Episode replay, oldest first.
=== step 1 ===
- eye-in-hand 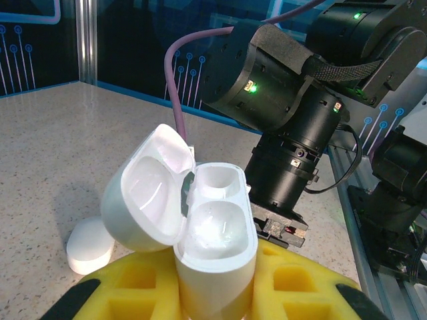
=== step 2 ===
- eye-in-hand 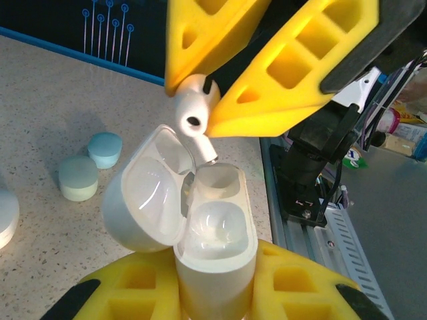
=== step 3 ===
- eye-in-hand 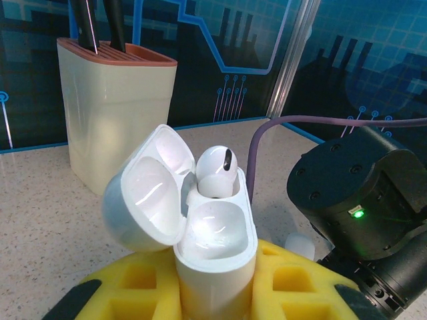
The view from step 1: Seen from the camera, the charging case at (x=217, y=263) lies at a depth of 2.3 in.
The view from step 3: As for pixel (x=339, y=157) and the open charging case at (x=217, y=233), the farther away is pixel (x=339, y=157).
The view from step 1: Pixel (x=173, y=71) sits 28.5 in from the camera.
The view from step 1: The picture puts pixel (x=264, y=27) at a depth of 6.6 in.
